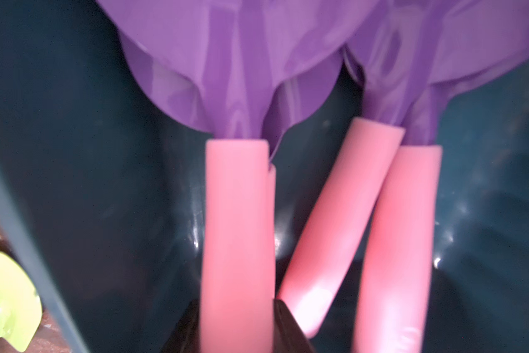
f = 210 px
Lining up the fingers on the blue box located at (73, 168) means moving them 2 inches left and 3 inches up.
